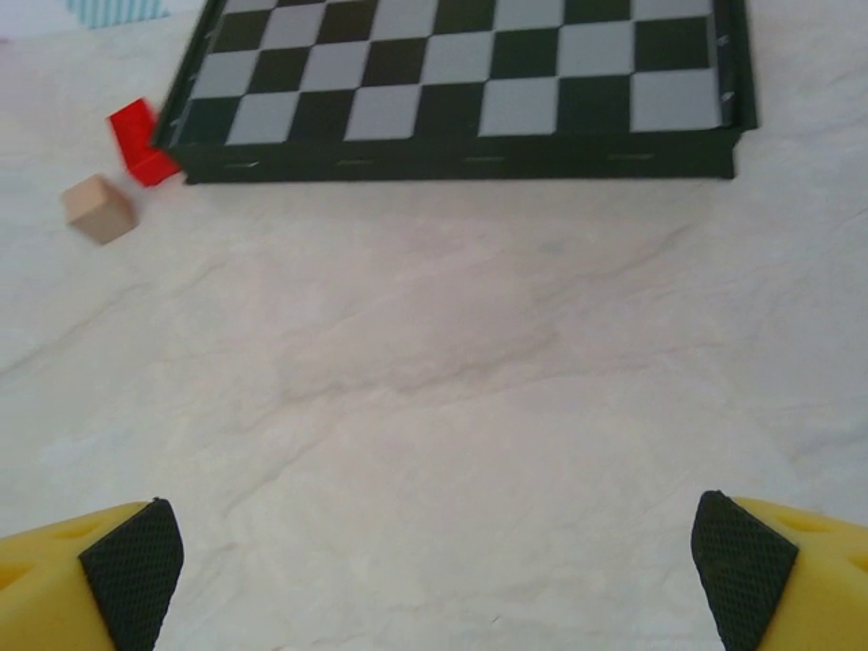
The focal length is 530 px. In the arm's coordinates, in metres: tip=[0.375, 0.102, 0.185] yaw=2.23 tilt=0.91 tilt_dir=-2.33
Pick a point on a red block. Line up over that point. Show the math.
Red block: at (149, 166)
Going straight down, the gripper lands at: (505, 556)
Offset right in the image ≈ -0.229 m
Offset up in the image ≈ 0.252 m
Image right, in the arm's axes = (cos(yaw), sin(yaw)) = (cos(2.23), sin(2.23)) = (-0.612, 0.790)
Image up, in the arm's axes = (-sin(yaw), cos(yaw)) = (-0.790, -0.612)
Move = offset right × image right + offset up × image up = -0.229 × (-0.612, 0.790) + 0.252 × (-0.790, -0.612) = (-0.059, -0.335) m
Goal = tip + move = (0.375, 0.102) + (-0.059, -0.335) = (0.316, -0.233) m
Distance to move = √((-0.059)² + (-0.335)²) = 0.340 m
Lined up already (within 0.02 m)? 0.340 ≥ 0.02, so no
